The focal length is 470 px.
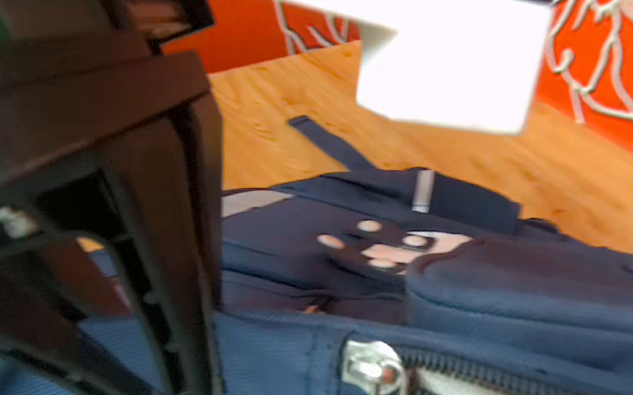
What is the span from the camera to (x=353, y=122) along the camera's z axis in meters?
0.566

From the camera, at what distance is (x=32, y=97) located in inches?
3.37

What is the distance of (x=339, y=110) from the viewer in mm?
590

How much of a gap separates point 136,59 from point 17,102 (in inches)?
1.23

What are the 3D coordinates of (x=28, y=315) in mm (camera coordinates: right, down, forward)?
(-67, 28, 124)

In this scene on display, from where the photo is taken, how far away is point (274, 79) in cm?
65.5

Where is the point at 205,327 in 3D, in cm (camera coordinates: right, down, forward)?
(-2.8, 3.2, 12.6)

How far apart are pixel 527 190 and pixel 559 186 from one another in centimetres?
3.7

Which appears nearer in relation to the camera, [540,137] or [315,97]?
[540,137]

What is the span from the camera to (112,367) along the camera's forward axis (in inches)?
5.20

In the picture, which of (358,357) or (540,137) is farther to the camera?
(540,137)

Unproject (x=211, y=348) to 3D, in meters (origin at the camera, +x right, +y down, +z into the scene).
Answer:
(-0.028, 0.039, 0.131)

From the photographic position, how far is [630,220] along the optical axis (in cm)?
40.9

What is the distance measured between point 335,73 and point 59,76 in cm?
59.6

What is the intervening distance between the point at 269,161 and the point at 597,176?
1.147 ft

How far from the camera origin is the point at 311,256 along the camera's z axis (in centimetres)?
26.8

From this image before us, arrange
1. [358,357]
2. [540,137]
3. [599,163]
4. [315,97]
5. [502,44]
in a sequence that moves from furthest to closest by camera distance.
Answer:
1. [315,97]
2. [540,137]
3. [599,163]
4. [358,357]
5. [502,44]

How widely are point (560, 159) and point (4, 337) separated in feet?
1.684

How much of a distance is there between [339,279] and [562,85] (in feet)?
1.634

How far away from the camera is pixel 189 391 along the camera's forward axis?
130mm

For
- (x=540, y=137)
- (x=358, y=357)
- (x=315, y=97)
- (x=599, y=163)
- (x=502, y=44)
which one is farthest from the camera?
(x=315, y=97)

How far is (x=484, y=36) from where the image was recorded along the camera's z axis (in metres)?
0.088
